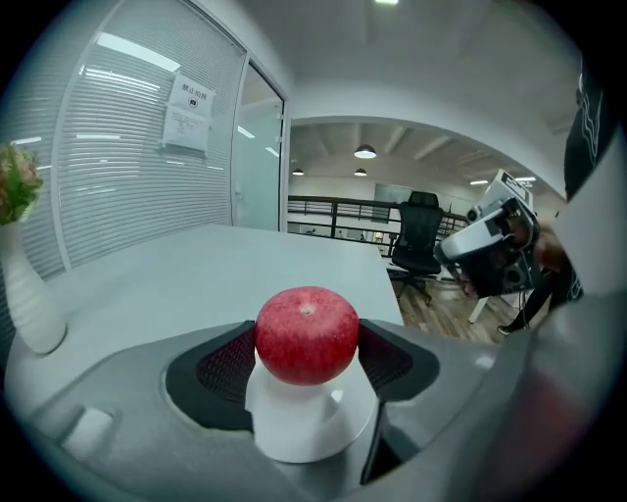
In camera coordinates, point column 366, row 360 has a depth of 0.07 m.
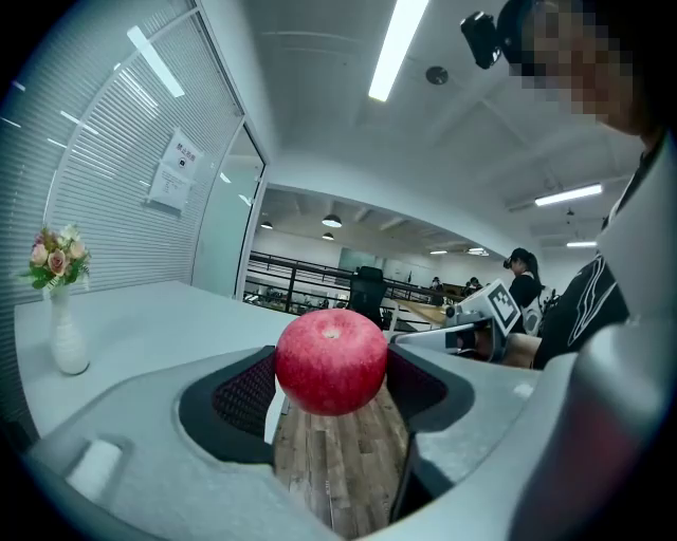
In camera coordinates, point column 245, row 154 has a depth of 1.48 m.
